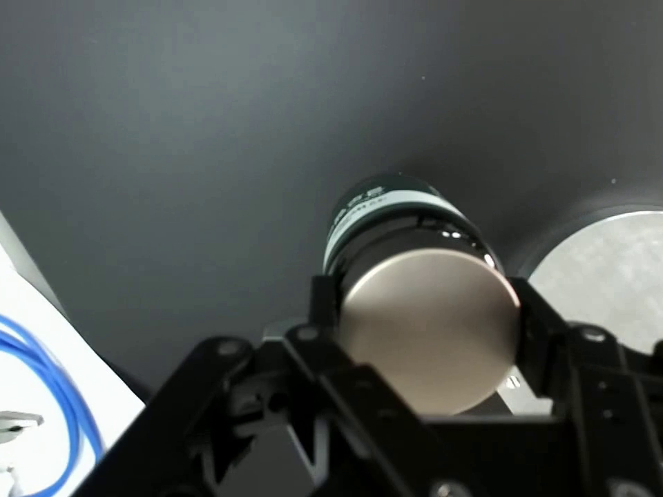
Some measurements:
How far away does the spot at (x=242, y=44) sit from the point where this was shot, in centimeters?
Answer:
30 centimeters.
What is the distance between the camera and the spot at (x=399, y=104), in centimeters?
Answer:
30 centimeters.
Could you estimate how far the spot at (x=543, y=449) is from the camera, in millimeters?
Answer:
89 millimeters.
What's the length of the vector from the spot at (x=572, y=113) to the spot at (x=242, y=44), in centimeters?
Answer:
20 centimeters.
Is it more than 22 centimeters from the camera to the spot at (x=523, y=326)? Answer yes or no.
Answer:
No.
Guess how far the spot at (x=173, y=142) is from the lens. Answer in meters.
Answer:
0.32 meters.
